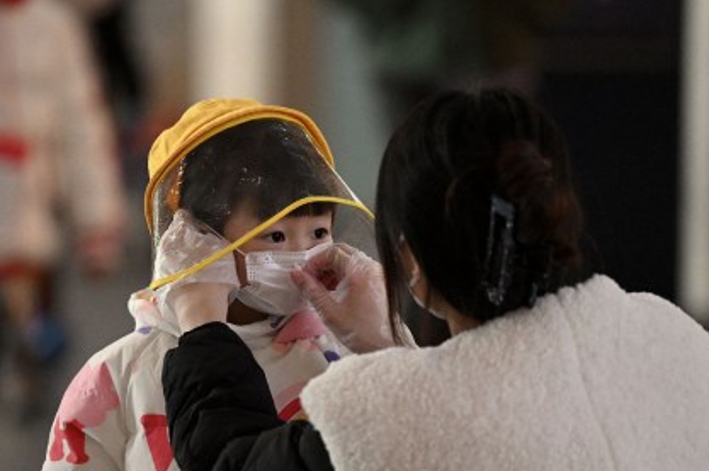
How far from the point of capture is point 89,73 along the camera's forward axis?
33.5 feet

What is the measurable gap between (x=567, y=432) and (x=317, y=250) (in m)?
0.74

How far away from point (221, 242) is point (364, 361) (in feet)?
1.83

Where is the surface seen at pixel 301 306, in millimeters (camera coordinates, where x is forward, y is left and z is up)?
(4717, 55, -75)

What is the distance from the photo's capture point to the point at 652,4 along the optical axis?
15428 millimetres

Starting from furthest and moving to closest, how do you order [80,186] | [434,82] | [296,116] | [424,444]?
[434,82]
[80,186]
[296,116]
[424,444]

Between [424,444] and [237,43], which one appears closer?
[424,444]

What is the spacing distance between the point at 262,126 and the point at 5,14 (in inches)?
194

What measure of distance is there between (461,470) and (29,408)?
924cm

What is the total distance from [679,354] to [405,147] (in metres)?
0.33

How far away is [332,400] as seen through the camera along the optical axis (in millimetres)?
4050

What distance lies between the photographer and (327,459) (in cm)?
410

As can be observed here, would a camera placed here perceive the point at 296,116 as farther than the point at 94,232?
No

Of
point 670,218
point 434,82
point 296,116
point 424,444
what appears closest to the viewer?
point 424,444

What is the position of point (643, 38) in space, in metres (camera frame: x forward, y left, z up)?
(15.43, -0.99, 0.68)

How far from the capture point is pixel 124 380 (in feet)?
15.4

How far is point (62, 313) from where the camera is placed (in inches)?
579

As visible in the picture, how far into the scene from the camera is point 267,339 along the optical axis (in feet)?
15.6

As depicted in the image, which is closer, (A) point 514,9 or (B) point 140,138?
(A) point 514,9

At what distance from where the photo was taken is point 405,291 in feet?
14.1

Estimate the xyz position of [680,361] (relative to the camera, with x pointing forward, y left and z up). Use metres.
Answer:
(4.21, -0.30, -0.12)

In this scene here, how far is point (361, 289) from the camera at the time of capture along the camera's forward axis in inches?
183

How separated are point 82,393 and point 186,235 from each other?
0.21 m
